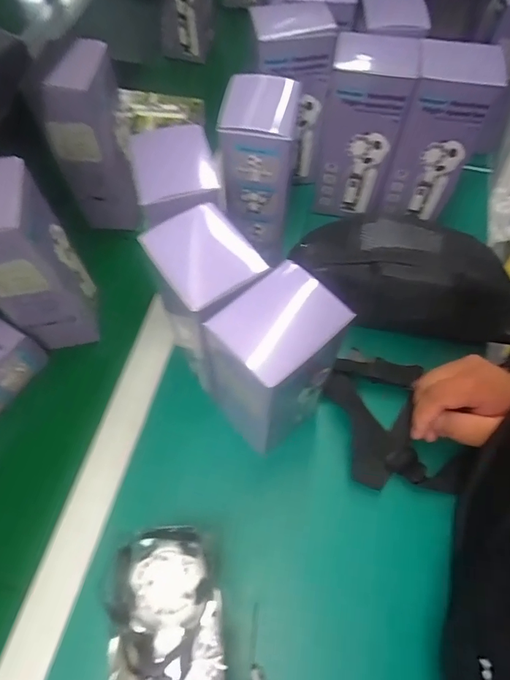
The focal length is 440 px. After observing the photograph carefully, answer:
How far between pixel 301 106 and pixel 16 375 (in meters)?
0.43

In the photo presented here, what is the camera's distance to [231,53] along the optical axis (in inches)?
31.56

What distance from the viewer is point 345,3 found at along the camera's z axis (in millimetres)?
480

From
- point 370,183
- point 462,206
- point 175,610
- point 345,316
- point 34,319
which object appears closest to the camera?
point 345,316

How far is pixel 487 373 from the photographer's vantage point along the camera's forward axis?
1.309ft

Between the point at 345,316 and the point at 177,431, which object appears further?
the point at 177,431

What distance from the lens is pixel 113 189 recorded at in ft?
1.72

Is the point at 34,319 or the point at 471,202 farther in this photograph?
the point at 471,202

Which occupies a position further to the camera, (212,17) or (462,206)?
(212,17)

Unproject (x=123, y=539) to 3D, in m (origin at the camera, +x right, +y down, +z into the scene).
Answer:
(-0.127, 0.192, 0.423)

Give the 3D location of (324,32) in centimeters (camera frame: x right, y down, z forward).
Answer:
(7.1, -31.1, 44.4)

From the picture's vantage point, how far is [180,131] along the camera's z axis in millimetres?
390

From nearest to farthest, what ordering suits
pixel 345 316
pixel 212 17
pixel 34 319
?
1. pixel 345 316
2. pixel 34 319
3. pixel 212 17

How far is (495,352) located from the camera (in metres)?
0.48

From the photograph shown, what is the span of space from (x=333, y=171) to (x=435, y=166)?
11.3 centimetres

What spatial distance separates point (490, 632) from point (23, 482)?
0.53 metres

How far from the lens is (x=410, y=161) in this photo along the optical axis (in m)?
0.49

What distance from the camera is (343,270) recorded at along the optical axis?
1.477 feet

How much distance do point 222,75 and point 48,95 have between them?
18.23 inches

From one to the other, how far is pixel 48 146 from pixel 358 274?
14.03 inches

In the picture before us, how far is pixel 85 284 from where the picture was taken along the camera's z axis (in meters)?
0.49

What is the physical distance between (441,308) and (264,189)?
217 mm

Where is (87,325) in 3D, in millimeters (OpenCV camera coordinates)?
(-184, -16, 483)
